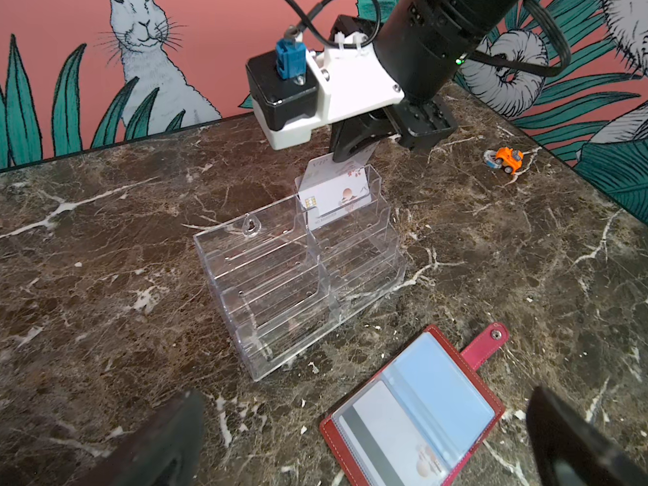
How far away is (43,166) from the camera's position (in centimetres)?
45.8

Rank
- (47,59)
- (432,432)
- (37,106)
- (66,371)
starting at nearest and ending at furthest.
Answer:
1. (432,432)
2. (66,371)
3. (47,59)
4. (37,106)

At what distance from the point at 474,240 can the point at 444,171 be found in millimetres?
137

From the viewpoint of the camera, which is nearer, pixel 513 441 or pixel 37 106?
pixel 513 441

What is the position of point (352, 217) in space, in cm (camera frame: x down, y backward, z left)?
(-2.9, -37.7, -3.4)

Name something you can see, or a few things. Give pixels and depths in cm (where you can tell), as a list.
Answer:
- small orange toy car [506, 160]: 53.5 cm
- clear rack [288, 284]
- credit card [389, 437]: 30.2 cm

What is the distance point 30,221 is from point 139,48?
0.787 ft

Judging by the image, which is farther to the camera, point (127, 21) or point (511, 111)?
point (511, 111)

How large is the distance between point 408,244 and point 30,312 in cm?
40.5

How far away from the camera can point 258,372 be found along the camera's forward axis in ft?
1.104

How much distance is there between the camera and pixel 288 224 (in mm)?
339

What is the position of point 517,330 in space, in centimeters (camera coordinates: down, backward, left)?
(9.8, -38.0, -23.5)

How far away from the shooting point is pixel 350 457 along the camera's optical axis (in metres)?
0.294

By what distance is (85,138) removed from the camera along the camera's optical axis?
50.3cm

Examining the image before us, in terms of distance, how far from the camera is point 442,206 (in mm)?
486

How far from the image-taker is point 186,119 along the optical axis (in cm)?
55.8

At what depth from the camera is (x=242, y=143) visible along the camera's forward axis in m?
0.524

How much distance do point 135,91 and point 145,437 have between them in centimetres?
52.7
